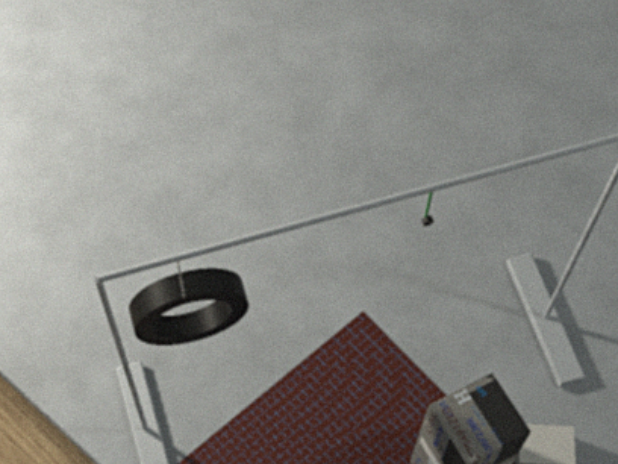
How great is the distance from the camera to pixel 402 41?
161.9 cm

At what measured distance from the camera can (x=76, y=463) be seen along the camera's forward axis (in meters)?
2.182

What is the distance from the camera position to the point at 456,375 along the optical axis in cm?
141.8

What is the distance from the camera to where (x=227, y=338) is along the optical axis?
143.1 centimetres

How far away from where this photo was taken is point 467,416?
1.195m

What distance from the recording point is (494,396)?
120.4 cm

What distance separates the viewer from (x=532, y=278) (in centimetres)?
145.9

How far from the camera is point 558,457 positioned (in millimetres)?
1347

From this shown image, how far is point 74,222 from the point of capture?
149.5cm
